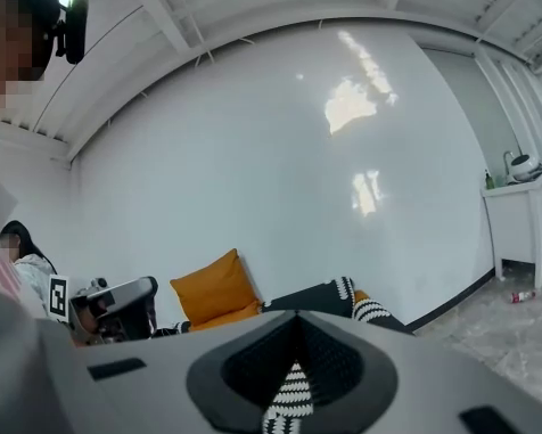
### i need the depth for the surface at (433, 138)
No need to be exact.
It's roughly 0.86 meters from the lens.

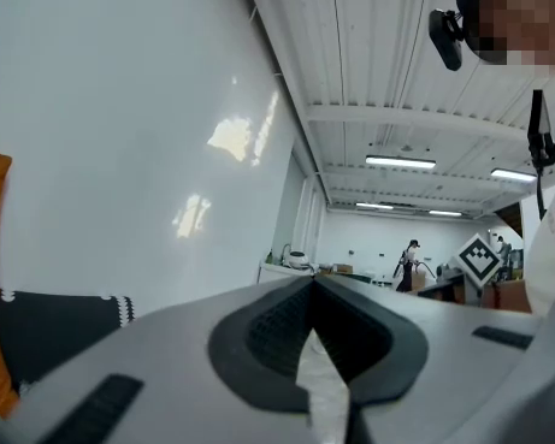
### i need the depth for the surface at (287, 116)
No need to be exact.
It's roughly 1.93 meters from the lens.

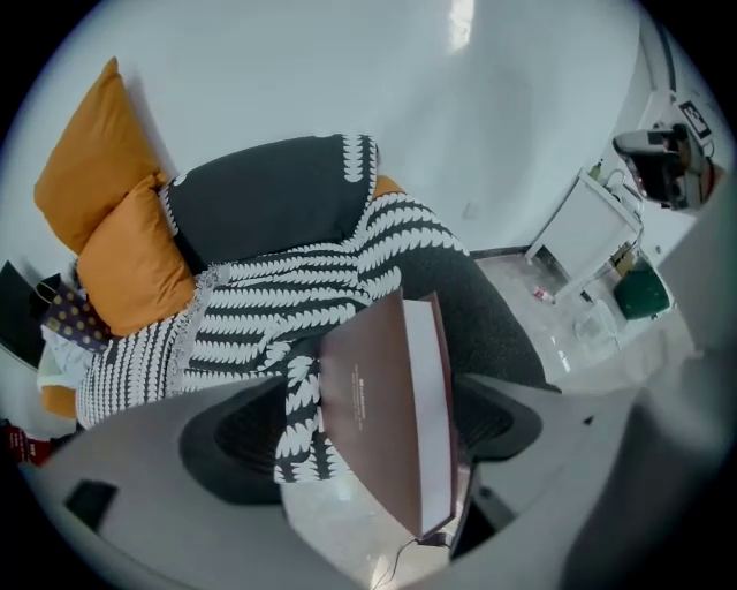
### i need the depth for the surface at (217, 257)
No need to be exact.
It's roughly 0.42 meters from the lens.

